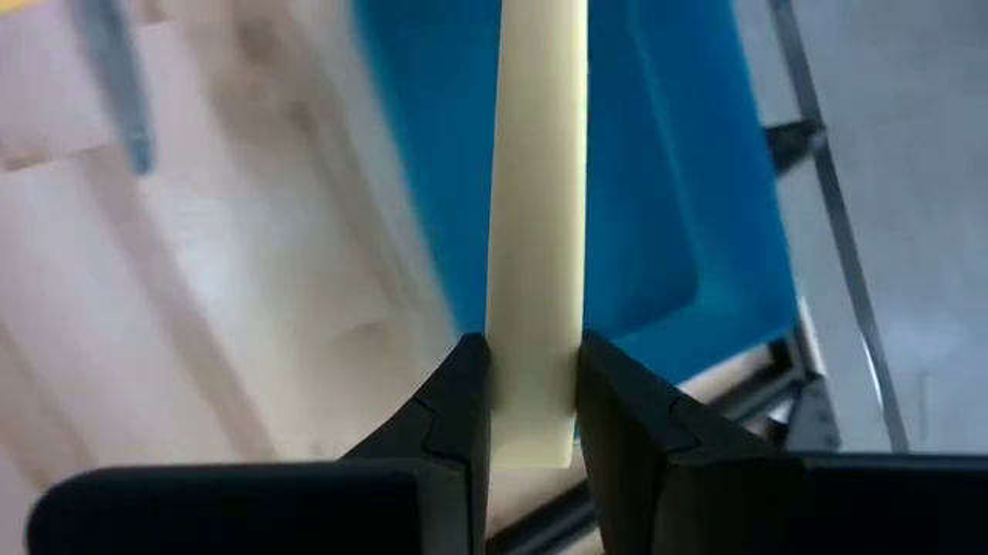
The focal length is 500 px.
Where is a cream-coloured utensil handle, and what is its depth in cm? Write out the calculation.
Position in the image: (541, 136)
Edge pixels: (490, 231), (584, 234)
Apparent span = sqrt((584 - 490)^2 + (234 - 231)^2) = 94 px
True span: about 1.8 cm
Distance from the camera = focal length * true span / apparent span = 500 * 1.8 / 94 = 9.6 cm
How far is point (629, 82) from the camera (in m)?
0.311
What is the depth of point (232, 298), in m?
0.248
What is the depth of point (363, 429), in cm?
27.1
